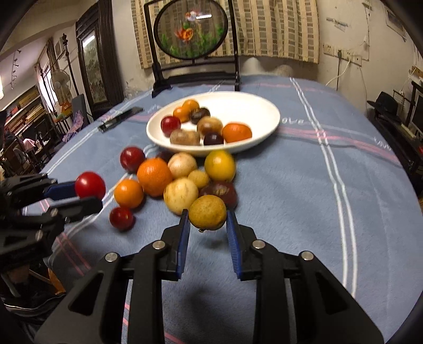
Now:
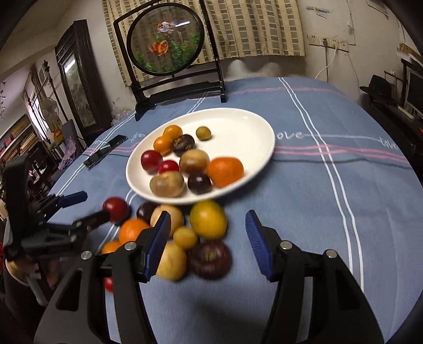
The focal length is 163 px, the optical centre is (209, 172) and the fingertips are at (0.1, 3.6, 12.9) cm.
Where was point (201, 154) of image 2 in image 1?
[217, 121]
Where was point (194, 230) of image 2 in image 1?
[206, 172]
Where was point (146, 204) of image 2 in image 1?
[164, 153]
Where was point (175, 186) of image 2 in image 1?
[193, 138]
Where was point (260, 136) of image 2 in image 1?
[268, 115]
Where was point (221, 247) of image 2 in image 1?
[230, 187]
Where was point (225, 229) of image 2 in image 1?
[233, 174]
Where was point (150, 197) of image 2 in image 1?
[168, 145]
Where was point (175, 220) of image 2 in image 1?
[191, 165]
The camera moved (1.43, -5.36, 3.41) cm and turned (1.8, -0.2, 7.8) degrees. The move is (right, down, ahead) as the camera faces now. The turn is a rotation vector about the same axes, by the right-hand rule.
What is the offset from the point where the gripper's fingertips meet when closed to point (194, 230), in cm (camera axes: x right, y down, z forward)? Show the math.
In image 1: (206, 172)
Lens distortion: small
Without the rotation = (206, 172) rotated by (-1.8, 0.2, -7.8) degrees = (207, 177)
Disparity in y = 177 - 230 = -53 px
Pixels from centre = 177 - 172 = 5 px
Depth = (focal length * move down - pixels from centre * move ahead) / disparity = (163 * (-5.36) - 5 * 3.41) / (-53) = (-873.68 - 17.05) / (-53) = -890.73 / (-53) = 16.8 cm
Right of the camera: about -1.7 cm
Down from the camera: about 6.2 cm
Offset = (right, down, depth) - fingertips = (-1.7, 6.2, 16.8) - (0.1, 3.6, 12.9) = (-1.8, 2.6, 3.9) cm
Between the fingers? no
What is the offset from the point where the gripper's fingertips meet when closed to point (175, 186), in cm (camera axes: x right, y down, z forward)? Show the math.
In image 1: (193, 138)
Lens distortion: small
Without the rotation = (193, 138) rotated by (-1.8, 0.2, -7.8) degrees = (190, 146)
Disparity in y = 146 - 186 = -40 px
Pixels from centre = 146 - 172 = -26 px
Depth = (focal length * move down - pixels from centre * move ahead) / disparity = (163 * (-5.36) - (-26) * 3.41) / (-40) = (-873.68 - (-88.66)) / (-40) = -785.02 / (-40) = 19.6 cm
Right of the camera = (x - centre x) * depth / focal length = (175 - 209) * 19.6 / 163 = -4.1 cm
Down from the camera = (y - centre y) * depth / focal length = (186 - 172) * 19.6 / 163 = 1.7 cm
Offset = (right, down, depth) - fingertips = (-4.1, 1.7, 19.6) - (0.1, 3.6, 12.9) = (-4.2, -1.9, 6.7) cm
Between the fingers? no
